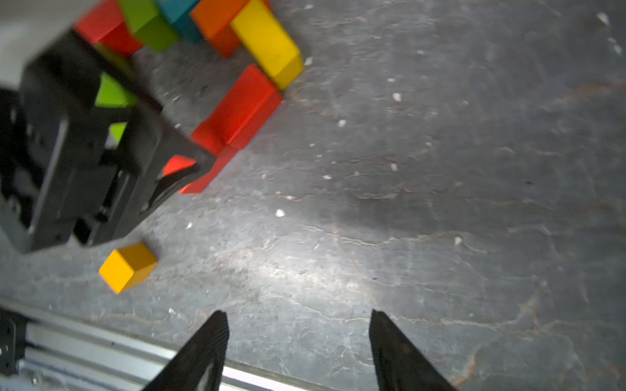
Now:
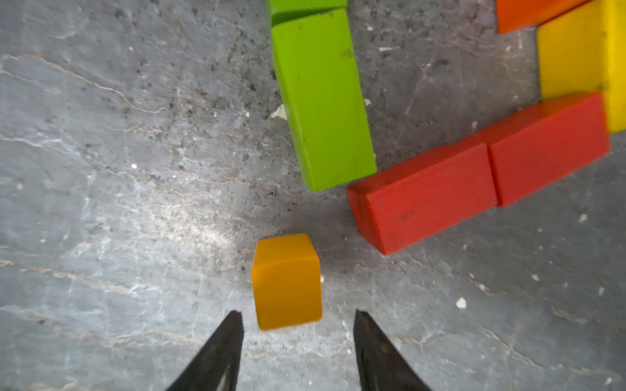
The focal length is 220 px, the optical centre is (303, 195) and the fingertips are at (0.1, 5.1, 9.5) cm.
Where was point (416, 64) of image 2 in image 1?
[192, 96]
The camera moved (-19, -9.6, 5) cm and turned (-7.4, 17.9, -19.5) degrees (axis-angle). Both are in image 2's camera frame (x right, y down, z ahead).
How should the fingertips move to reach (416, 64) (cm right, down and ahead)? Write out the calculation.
Same point in image 1: (192, 96)
Lens distortion: small
With the camera's turn undone = (192, 96) rotated by (7.4, -17.9, 19.5) degrees = (134, -26)
Parallax in x = 134 - 416 = -282 px
Pixels from centre = 134 - 303 = -169 px
Depth = (focal length × move right - pixels from centre × move ahead) / parallax = (220 × (-19) - (-169) × 5) / (-282) = (-4180 - (-845)) / (-282) = -3335 / (-282) = 11.8 cm
Right of the camera ≈ 6.1 cm
Down from the camera ≈ -6.6 cm
From the fingertips = (right, down, depth) - fingertips = (6.1, -6.6, 11.8) - (0.1, 5.1, 9.5) = (6.0, -11.7, 2.3) cm
Between the fingers? no
